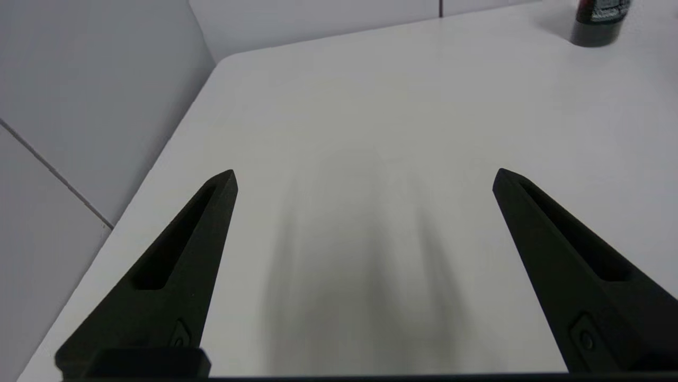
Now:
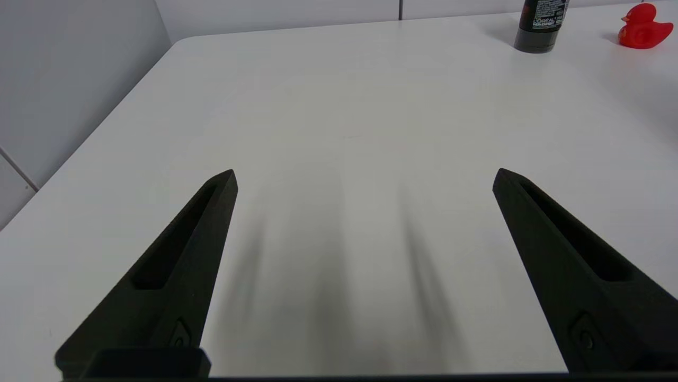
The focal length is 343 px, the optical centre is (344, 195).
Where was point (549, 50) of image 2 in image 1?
[610, 42]
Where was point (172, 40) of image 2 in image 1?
[216, 60]
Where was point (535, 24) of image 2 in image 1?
[595, 16]
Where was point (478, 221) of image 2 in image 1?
hidden
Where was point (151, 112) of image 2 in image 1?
[202, 140]
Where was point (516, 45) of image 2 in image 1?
[572, 39]
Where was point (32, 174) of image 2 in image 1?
[106, 211]
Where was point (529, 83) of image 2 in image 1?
[588, 86]
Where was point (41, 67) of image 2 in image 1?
[107, 112]
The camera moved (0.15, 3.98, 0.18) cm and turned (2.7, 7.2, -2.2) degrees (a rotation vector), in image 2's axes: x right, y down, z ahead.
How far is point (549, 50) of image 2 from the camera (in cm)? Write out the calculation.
Same point in image 1: (610, 42)
Lens distortion: small
Corrected for the turn = (610, 42) rotated by (-2.7, -7.2, 2.2) degrees = (548, 81)
Disparity in y = 81 - 50 = 31 px
Pixels from centre = 81 - 195 = -114 px
Depth = (focal length · move down - pixels from centre · move ahead) / disparity = (343 · 3.98 - (-114) · 0.18) / 31 = (1365.14 - (-20.52)) / 31 = 1385.66 / 31 = 44.7 cm
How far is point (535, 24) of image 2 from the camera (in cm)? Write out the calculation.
Same point in image 1: (595, 16)
Lens distortion: small
Corrected for the turn = (595, 16) rotated by (-2.7, -7.2, 2.2) degrees = (535, 57)
Disparity in y = 57 - 24 = 33 px
Pixels from centre = 57 - 195 = -138 px
Depth = (focal length · move down - pixels from centre · move ahead) / disparity = (343 · 3.98 - (-138) · 0.18) / 33 = (1365.14 - (-24.84)) / 33 = 1389.98 / 33 = 42.1 cm
